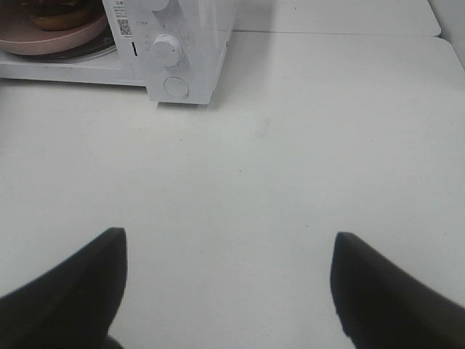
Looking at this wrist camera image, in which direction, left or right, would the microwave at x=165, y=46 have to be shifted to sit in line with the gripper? Right.
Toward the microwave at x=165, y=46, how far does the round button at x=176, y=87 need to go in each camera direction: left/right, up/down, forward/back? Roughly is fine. 0 centimetres to the left, then 4 centimetres up, then 6 centimetres back.
